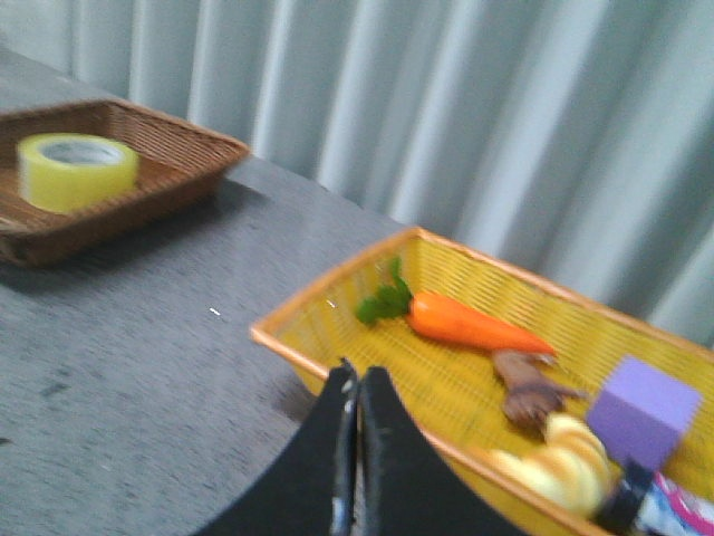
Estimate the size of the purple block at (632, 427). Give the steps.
Actual size: about 7.9 cm
Endpoints: (614, 460), (664, 374)
Size in the image = sqrt((664 - 614)^2 + (460 - 374)^2) = 99 px
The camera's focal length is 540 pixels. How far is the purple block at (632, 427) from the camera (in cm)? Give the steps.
Distance = focal length * actual size / size in the image = 540 * 7.9 / 99 = 43.1 cm
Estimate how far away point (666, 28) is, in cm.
60.7
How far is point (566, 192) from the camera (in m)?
0.698
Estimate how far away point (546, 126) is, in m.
0.655
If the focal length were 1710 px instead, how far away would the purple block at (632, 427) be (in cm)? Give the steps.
Distance = focal length * actual size / size in the image = 1710 * 7.9 / 99 = 136.5 cm
